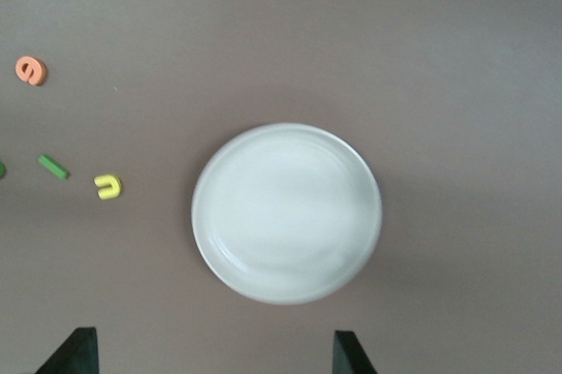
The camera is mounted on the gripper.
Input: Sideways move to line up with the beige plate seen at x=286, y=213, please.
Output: Approximately 2.3 inches right.
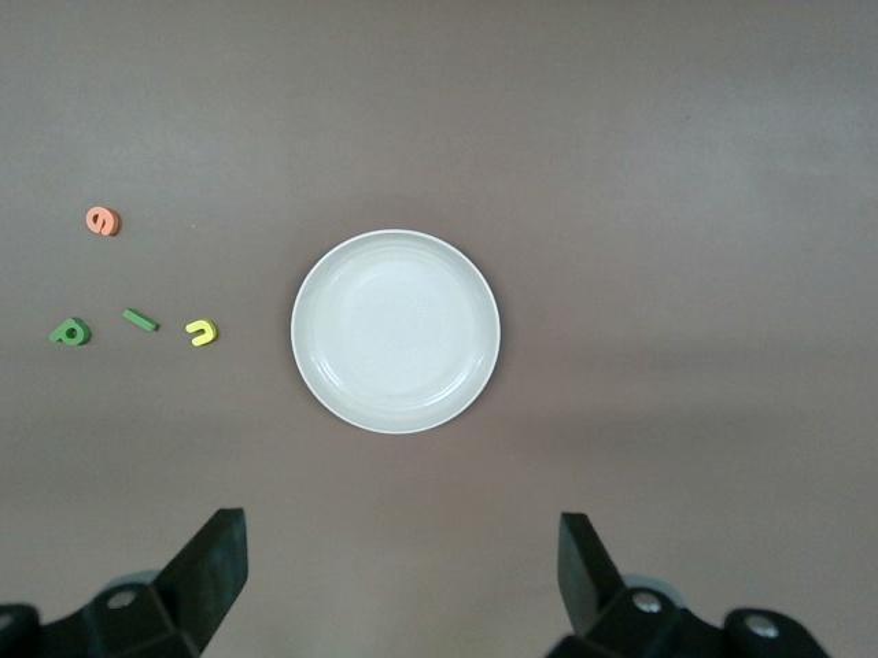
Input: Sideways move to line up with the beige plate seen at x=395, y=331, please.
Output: Approximately 1.2 inches left.
